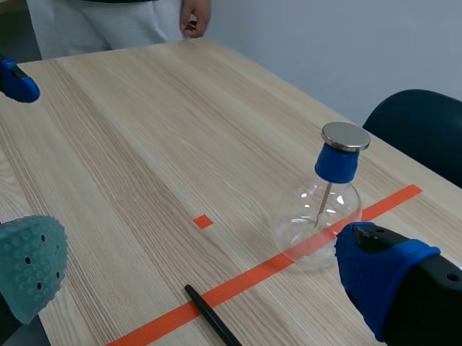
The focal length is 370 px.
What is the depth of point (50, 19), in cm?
90.0
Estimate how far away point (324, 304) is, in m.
0.397
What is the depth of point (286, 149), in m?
0.602
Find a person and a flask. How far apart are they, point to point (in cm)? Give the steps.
Person: pixel (107, 19), depth ≈ 87.5 cm
Flask: pixel (322, 203), depth ≈ 38.0 cm
Difference across the image ≈ 61.5 cm
Depth difference = 87.5 - 38.0 = 49.5 cm
Distance = √(difference across the image² + depth difference²) = √(61.5² + 49.5²) = 78.9 cm
